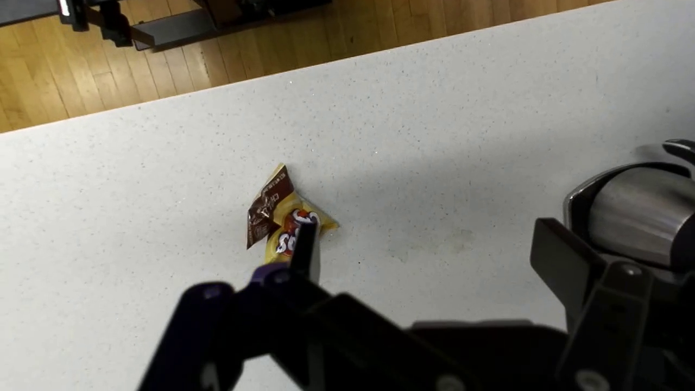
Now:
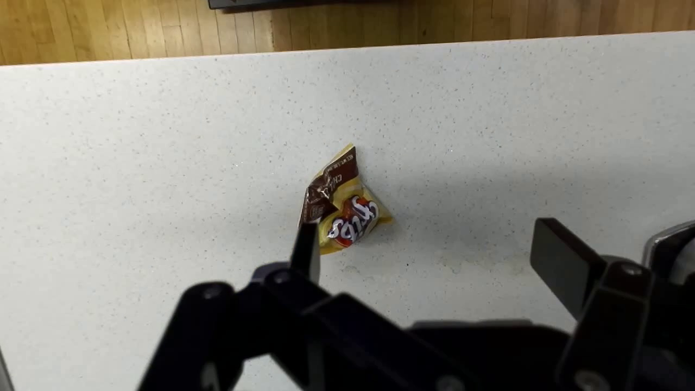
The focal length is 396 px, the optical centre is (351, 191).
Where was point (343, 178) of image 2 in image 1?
[280, 196]
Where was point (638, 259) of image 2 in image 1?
[561, 218]
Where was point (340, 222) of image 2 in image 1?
[286, 237]
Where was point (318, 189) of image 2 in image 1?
[257, 210]
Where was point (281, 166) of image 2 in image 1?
[222, 195]
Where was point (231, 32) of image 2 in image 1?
[164, 70]
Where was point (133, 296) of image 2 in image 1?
[103, 346]
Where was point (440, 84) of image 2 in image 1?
[353, 95]
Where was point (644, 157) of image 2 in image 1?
[545, 127]
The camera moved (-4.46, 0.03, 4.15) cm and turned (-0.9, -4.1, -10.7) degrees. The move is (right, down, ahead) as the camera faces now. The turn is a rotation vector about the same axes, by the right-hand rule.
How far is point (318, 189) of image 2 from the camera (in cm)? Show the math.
Match in image 1: (257, 210)
Lens distortion: small
Without the rotation = (257, 210) rotated by (0.9, 4.1, 10.7) degrees = (285, 189)
Shift in x = 285 - 318 = -33 px
Pixels from centre = 285 - 351 = -66 px
Depth = (focal length · move right - pixels from centre · move ahead) / shift = (396 · (-4.46) - (-66) · 4.15) / (-33) = (-1766.16 - (-273.9)) / (-33) = -1492.26 / (-33) = 45.2 cm
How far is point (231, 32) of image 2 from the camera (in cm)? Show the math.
Match in image 1: (164, 70)
Lens distortion: small
Without the rotation = (164, 70) rotated by (0.9, 4.1, 10.7) degrees = (222, 37)
Shift in x = 222 - 231 = -9 px, too small to triangulate
Estimated depth ≈ 129.0 cm
